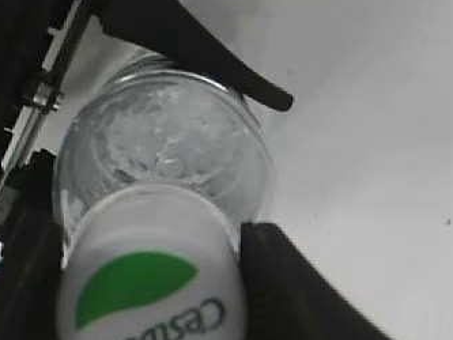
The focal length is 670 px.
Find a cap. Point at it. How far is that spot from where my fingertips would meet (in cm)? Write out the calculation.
Where the fingertips would meet: at (153, 273), depth ≈ 12.1 cm
Cap: at (151, 312), depth ≈ 10.4 cm
Forward = object depth − fingertip depth = 10.4 − 12.1 = -1.7 cm
Right of the fingertips ≈ 0.0 cm
Down from the fingertips ≈ 0.2 cm
Straight-line distance = √(forward² + right² + down²) = √((-1.7)² + 0.0² + 0.2²) = 1.7 cm
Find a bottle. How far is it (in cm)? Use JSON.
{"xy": [163, 162], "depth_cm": 16.6}
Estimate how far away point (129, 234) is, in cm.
10.4
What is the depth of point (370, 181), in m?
0.27
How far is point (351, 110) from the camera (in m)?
0.27
